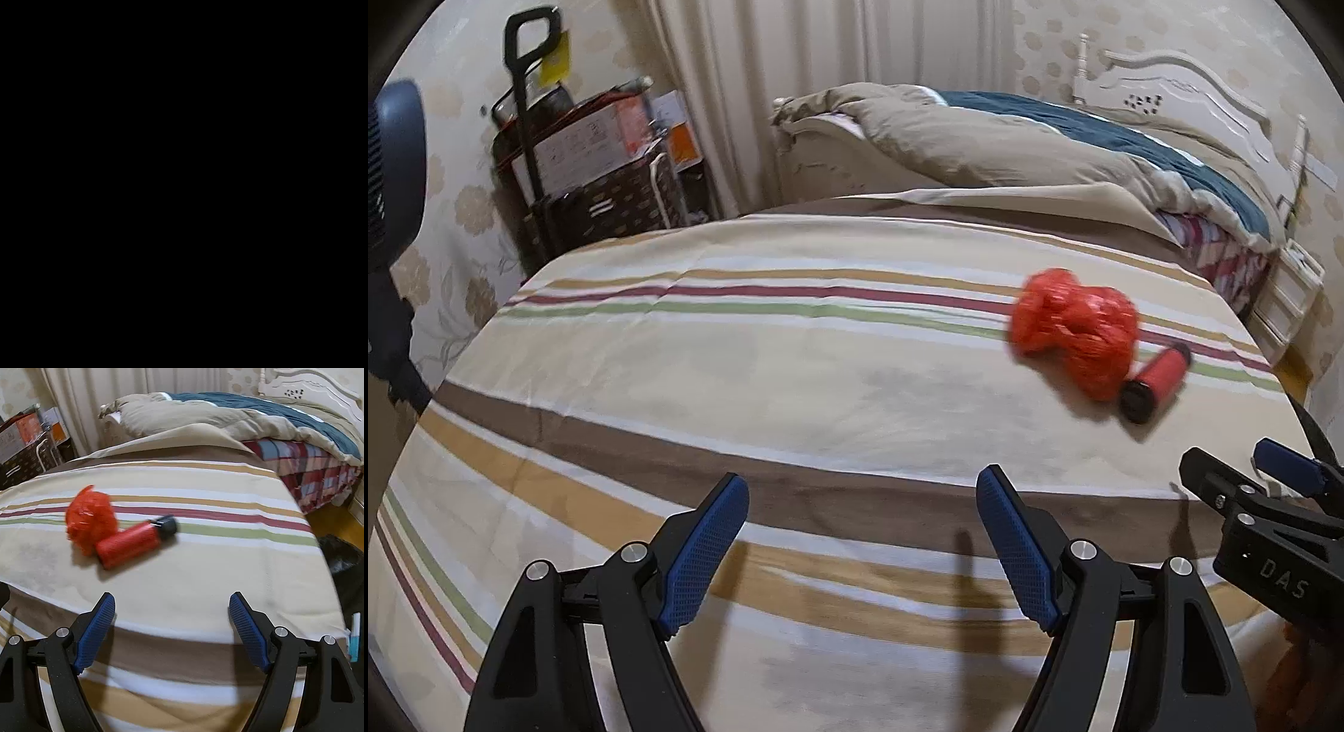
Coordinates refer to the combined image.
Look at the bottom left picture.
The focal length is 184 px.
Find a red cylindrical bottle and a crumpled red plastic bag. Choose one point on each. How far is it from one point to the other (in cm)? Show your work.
Red cylindrical bottle: pixel (128, 545), depth ≈ 13.7 cm
Crumpled red plastic bag: pixel (90, 518), depth ≈ 13.6 cm
Offset across the image ≈ 3.9 cm
Depth offset = 13.7 − 13.6 = 0.1 cm
Distance = √(offset across the image² + depth offset²) = √(3.9² + 0.1²) = 3.9 cm
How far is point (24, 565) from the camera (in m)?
0.154
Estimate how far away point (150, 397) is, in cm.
76.6
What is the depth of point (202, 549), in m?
0.150
